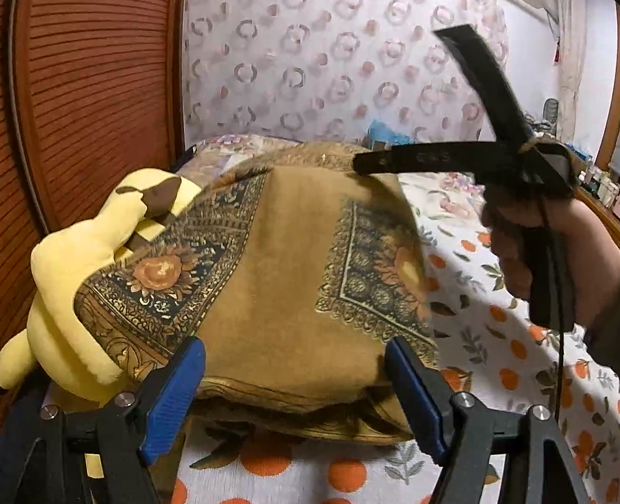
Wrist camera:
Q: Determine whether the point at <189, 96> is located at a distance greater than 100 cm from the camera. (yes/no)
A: yes
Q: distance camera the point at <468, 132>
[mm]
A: 1742 mm
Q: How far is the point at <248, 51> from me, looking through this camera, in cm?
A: 151.6 cm
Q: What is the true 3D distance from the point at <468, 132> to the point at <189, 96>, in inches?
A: 77.6 in
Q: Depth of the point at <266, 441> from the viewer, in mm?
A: 124 mm
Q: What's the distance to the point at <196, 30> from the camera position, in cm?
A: 138.6 cm
